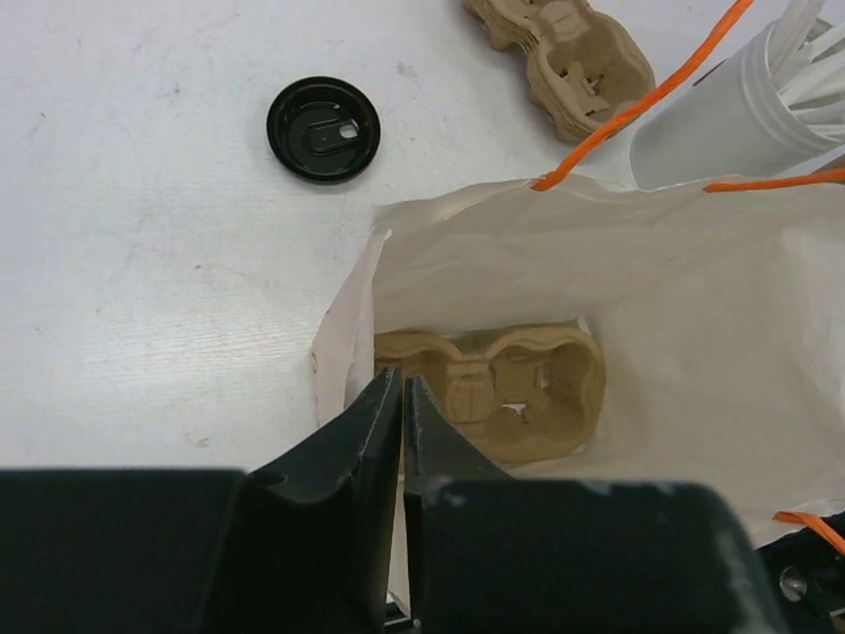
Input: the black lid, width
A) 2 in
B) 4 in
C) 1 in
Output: B
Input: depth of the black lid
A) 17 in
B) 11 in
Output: A
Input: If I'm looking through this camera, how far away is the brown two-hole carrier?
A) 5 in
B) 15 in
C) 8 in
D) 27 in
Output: B
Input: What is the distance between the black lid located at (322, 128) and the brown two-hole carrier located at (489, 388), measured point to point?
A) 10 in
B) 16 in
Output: A
